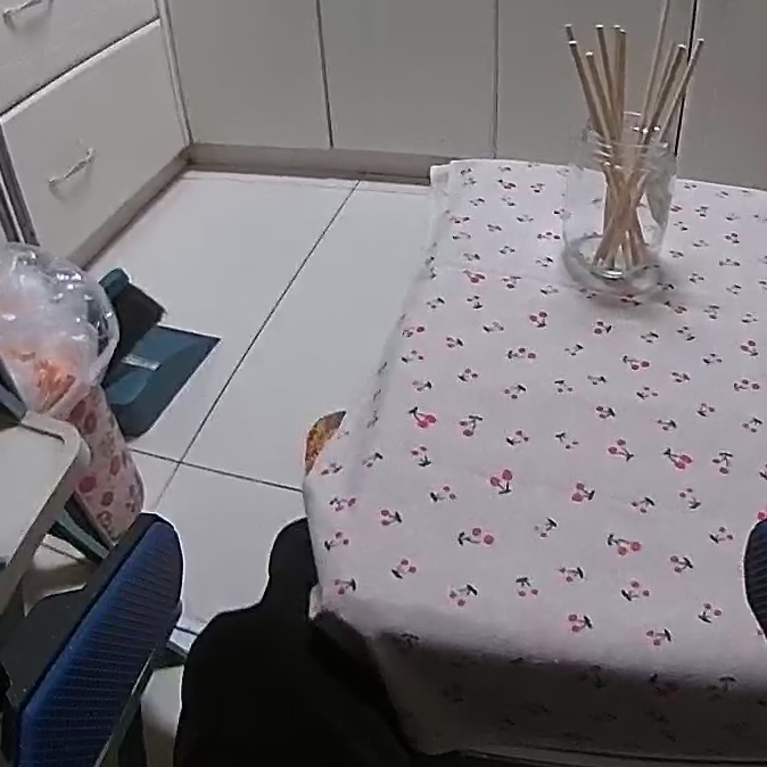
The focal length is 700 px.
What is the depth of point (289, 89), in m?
1.462
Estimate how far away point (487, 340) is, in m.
0.497
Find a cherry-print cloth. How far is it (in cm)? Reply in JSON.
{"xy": [536, 510], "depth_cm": 38.3}
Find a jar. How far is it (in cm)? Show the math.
Position in the image: (619, 181)
Edge pixels: (564, 197), (669, 208)
Apparent span = sqrt((669 - 564)^2 + (208 - 197)^2) = 106 px
True span ≈ 8.3 cm
Depth = focal length * true span / apparent span = 700 * 8.3 / 106 = 54.8 cm
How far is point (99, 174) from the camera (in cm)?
128.2
